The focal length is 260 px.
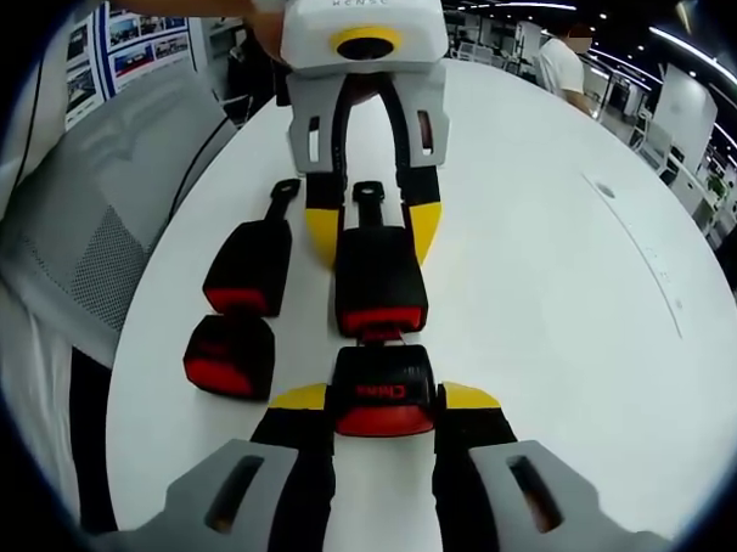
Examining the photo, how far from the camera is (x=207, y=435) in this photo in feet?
0.37

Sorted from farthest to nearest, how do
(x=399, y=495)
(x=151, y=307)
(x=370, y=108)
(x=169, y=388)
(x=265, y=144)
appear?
(x=370, y=108) → (x=265, y=144) → (x=151, y=307) → (x=169, y=388) → (x=399, y=495)

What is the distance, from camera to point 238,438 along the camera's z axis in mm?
115

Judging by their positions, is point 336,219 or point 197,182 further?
point 197,182

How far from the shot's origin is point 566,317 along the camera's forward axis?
15.9 cm

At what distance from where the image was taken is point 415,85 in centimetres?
11.4

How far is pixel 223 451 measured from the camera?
0.177 ft

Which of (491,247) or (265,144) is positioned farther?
(265,144)

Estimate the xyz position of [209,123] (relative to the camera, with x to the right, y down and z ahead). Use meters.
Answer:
(-0.265, -0.254, 0.313)

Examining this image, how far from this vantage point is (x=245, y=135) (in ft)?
1.16

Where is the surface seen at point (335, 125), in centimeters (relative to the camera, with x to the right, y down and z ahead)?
(-1.9, -8.5, 12.8)

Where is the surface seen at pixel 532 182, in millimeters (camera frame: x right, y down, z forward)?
(204, -117, 261)

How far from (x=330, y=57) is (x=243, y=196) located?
196 millimetres

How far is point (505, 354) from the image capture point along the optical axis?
146mm

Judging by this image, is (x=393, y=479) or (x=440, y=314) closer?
(x=393, y=479)

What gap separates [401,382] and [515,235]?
179 mm

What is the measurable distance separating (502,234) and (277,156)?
282 mm

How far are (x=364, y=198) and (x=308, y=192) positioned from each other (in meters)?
0.07

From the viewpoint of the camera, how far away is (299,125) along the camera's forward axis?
0.407ft

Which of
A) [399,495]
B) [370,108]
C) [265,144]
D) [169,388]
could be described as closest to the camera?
[399,495]

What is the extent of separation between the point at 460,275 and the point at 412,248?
4.9cm

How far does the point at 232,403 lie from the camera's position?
12.8 cm

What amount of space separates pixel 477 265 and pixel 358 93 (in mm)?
153
